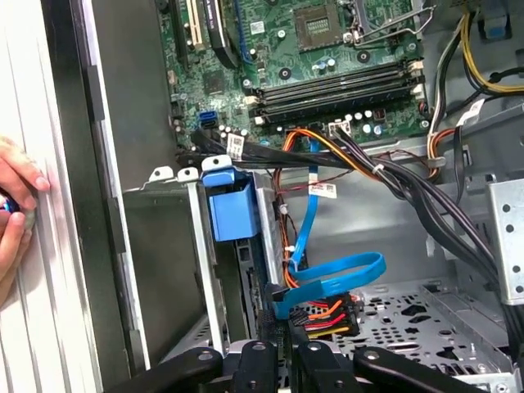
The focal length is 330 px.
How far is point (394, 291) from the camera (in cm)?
32.0
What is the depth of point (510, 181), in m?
0.16
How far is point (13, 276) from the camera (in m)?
0.38
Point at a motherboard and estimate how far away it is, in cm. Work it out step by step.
Position in the image: (259, 69)
Opposite edges: (167, 75), (422, 70)
Apparent span = sqrt((422 - 167)^2 + (75 - 70)^2) = 255 px
Real span ≈ 24.4 cm
Depth = focal length * real span / apparent span = 330 * 24.4 / 255 = 31.6 cm
